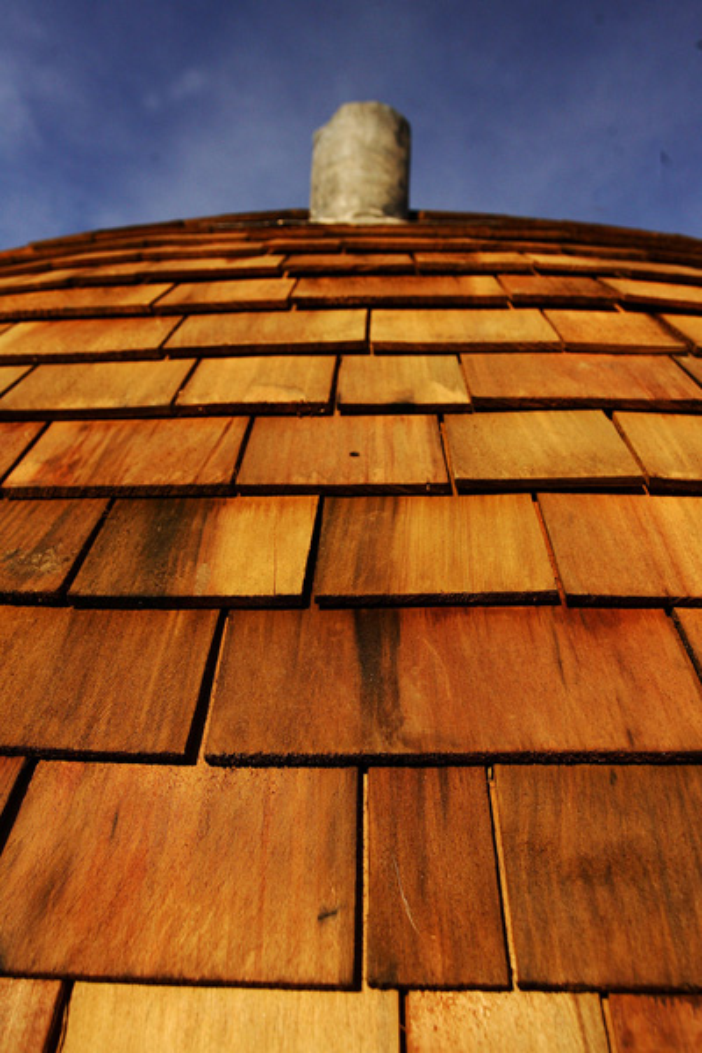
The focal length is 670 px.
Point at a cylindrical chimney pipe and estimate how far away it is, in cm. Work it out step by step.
Location: (360, 165)
Opposite edges: (350, 222), (374, 102)
Size in pixels = √((374 − 350)² + (222 − 102)²) = 122 px
Actual size ≈ 31.0 cm
Distance from the camera = focal length × actual size / size in pixels = 670 × 31.0 / 122 = 170.2 cm
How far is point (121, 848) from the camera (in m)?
0.54
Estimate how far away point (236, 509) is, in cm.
73.8
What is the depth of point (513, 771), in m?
0.56
